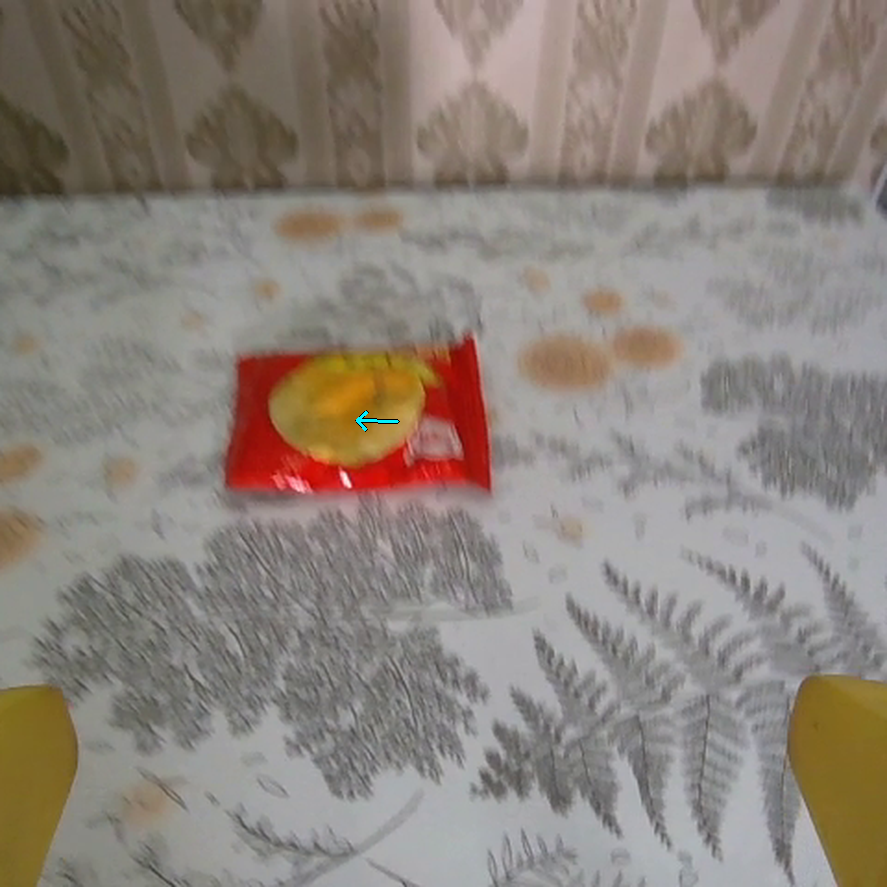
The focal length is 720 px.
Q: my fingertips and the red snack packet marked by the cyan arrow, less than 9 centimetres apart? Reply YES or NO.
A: NO
